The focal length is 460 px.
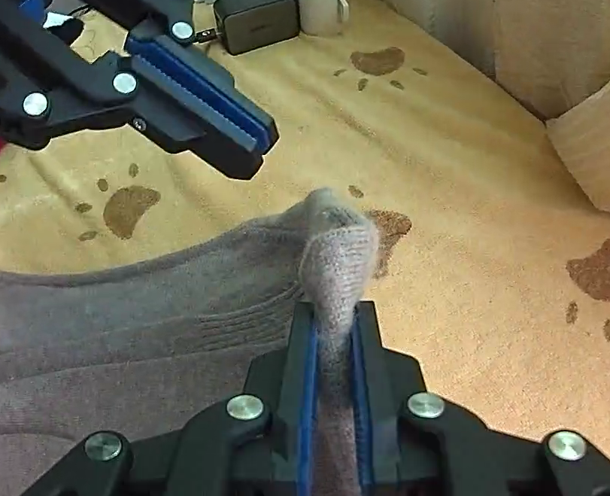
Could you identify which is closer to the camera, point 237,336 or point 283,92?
point 237,336

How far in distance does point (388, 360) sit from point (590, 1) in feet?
0.722

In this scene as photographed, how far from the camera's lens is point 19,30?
4.12 inches

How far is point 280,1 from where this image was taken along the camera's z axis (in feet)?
1.123

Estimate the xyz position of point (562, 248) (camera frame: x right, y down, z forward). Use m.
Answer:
(0.144, 0.003, 0.231)

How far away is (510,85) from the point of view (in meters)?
0.291

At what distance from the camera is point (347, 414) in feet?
0.378

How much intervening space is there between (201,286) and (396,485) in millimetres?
186

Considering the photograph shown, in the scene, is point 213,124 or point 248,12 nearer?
point 213,124

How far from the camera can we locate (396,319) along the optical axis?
22.7cm

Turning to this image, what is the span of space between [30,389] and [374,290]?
0.197 metres

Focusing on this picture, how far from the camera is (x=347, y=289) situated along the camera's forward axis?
117mm

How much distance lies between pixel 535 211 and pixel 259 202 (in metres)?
0.164

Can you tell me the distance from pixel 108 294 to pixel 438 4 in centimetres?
32.4

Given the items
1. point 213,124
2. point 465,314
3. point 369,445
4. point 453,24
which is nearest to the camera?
point 369,445

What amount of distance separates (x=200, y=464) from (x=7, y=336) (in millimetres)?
239

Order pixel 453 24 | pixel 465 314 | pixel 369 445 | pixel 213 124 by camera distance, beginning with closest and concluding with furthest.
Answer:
pixel 369 445, pixel 213 124, pixel 465 314, pixel 453 24

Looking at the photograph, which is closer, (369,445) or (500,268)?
(369,445)

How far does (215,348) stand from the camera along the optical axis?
217mm

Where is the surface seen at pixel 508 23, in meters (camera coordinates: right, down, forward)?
(0.127, -0.138, 0.244)

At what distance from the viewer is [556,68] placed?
241 millimetres

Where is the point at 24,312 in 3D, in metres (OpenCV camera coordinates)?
(-0.174, 0.044, 0.248)

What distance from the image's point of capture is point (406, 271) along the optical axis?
240 mm
